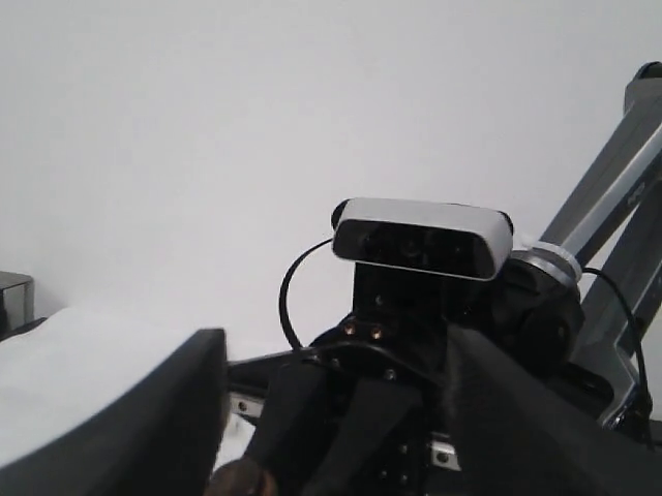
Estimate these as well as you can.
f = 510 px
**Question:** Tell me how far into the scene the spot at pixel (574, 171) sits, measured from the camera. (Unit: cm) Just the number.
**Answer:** 70.5

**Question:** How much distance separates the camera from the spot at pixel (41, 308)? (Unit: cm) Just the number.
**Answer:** 85.3

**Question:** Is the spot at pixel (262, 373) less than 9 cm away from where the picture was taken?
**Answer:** No

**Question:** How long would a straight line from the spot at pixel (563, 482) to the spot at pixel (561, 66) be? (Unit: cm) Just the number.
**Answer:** 72.8

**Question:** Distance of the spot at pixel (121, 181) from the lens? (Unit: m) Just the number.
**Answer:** 0.796

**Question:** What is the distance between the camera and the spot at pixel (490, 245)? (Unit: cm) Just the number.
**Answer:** 20.1

